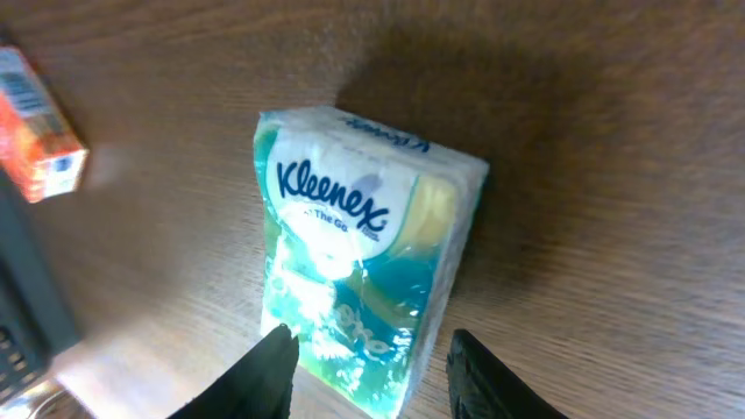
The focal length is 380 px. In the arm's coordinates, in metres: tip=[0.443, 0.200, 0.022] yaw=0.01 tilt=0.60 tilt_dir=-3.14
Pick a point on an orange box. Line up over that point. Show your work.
Orange box: pixel (42, 150)
Going straight down, the gripper lands at: (368, 347)
Error right in the image ≈ -0.220 m
Error up in the image ≈ 0.014 m
Image right, in the arm's axes = (cos(yaw), sin(yaw)) = (cos(0.01), sin(0.01)) = (1.000, 0.010)
Image up, in the arm's axes = (-sin(yaw), cos(yaw)) = (-0.010, 1.000)
Move = error right · image right + error up · image up = -0.220 · (1.000, 0.010) + 0.014 · (-0.010, 1.000) = (-0.220, 0.012) m
Target = tip + move = (0.443, 0.200) + (-0.220, 0.012) = (0.223, 0.212) m
Length of the move = √((-0.220)² + 0.012²) = 0.220 m
Lined up before moving (within 0.02 m)? 0.220 ≥ 0.02, so no
